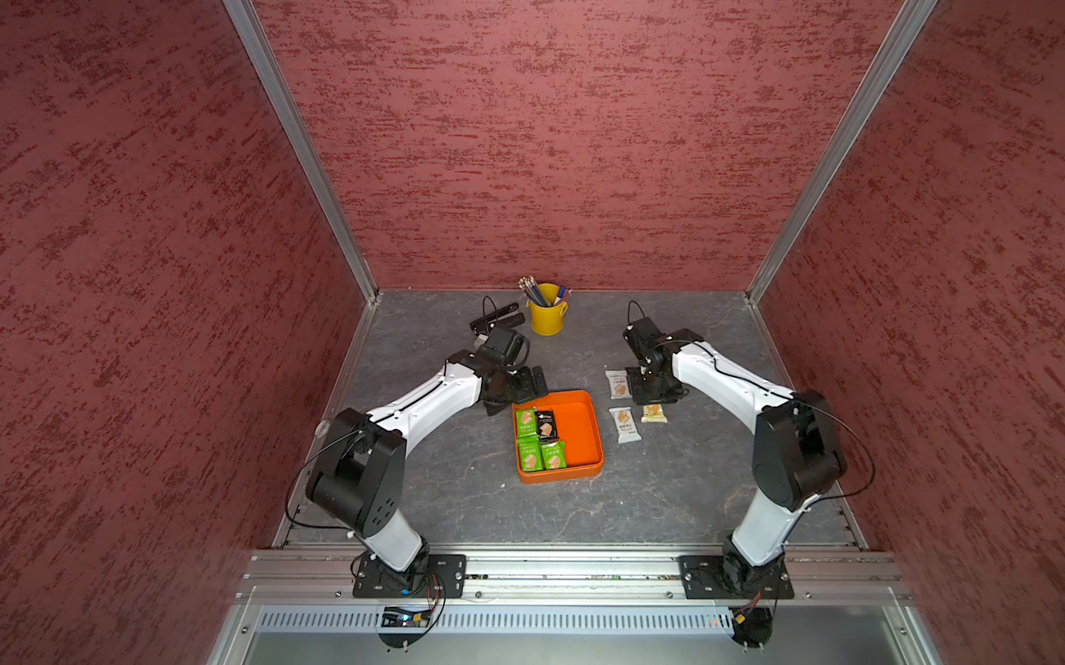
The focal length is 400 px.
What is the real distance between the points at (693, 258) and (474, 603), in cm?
101.5
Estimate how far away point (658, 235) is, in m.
1.111
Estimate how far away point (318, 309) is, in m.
0.991
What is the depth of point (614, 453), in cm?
91.6
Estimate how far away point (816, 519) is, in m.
0.832
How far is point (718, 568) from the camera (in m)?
0.756
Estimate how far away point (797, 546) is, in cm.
80.9
